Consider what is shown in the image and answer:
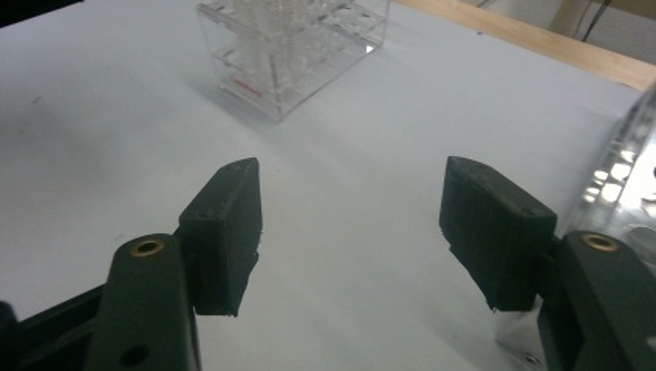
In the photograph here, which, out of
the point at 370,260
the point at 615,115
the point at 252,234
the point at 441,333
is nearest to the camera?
the point at 252,234

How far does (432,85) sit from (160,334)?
312 millimetres

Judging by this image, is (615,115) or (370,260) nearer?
(370,260)

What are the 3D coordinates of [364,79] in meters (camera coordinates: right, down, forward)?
(0.035, -0.100, 0.316)

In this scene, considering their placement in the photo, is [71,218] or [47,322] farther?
[71,218]

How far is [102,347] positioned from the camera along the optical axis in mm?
48

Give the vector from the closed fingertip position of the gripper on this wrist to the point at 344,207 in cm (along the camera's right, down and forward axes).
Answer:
(0.3, 0.9, 11.8)

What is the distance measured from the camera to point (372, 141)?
0.269m

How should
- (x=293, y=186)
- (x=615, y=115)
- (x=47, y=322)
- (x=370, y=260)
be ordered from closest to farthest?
(x=47, y=322), (x=370, y=260), (x=293, y=186), (x=615, y=115)

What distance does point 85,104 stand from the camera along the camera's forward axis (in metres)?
0.292

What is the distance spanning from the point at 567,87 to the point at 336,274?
0.285m

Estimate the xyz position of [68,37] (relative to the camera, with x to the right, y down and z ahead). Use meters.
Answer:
(-0.275, -0.157, 0.354)

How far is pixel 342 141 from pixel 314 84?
0.070 m

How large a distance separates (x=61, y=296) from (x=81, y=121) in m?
0.155

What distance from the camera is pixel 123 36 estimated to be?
0.358 meters

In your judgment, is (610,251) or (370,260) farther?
(370,260)

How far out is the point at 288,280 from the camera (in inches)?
7.85

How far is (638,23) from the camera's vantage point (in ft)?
4.522

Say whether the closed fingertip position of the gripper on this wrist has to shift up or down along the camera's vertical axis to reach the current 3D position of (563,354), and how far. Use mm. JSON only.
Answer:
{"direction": "down", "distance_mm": 26}

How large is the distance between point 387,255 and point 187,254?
6.11 inches

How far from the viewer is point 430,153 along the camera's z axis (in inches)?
10.30

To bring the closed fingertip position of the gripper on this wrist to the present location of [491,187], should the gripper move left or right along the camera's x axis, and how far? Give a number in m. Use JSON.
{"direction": "right", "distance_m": 0.031}

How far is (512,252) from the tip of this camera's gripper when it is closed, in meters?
0.050

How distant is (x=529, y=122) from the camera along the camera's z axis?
0.932 ft

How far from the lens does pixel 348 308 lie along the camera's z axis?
0.625ft

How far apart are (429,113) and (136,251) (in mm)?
265

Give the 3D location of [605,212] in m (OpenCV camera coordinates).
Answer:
(0.147, 0.014, 0.176)
